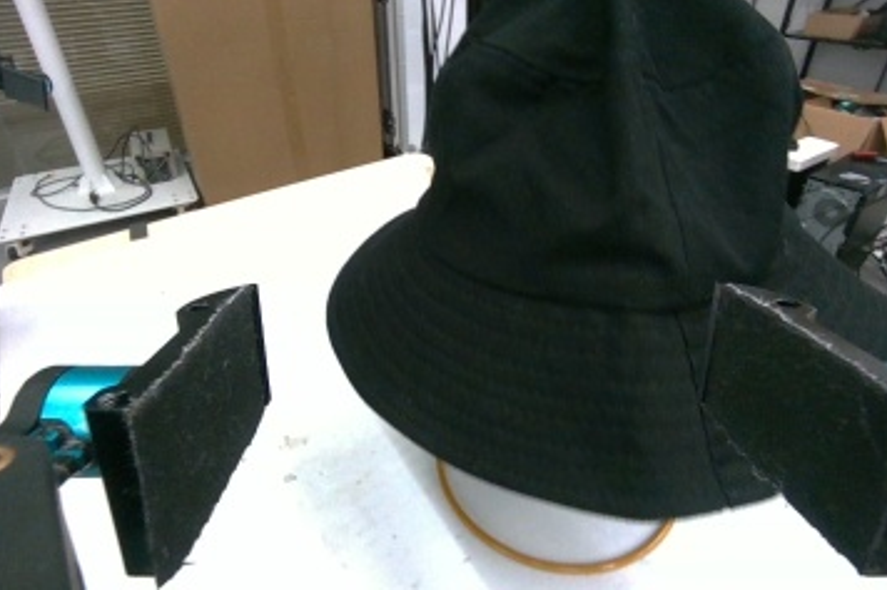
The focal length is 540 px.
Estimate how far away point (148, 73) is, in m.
2.40
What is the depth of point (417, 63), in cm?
205.0
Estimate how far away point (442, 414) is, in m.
0.20
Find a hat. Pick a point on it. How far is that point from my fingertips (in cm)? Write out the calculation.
Where the fingertips would meet: at (468, 322), depth: about 11.2 cm
Hat: at (519, 304), depth: about 20.3 cm
Ahead = object depth - fingertip depth = 20.3 - 11.2 = 9.1 cm
Right of the fingertips: about 2.6 cm
Down from the fingertips: about -0.1 cm
Distance = sqrt(ahead^2 + right^2 + down^2) = sqrt(9.1^2 + 2.6^2 + (-0.1)^2) = 9.5 cm
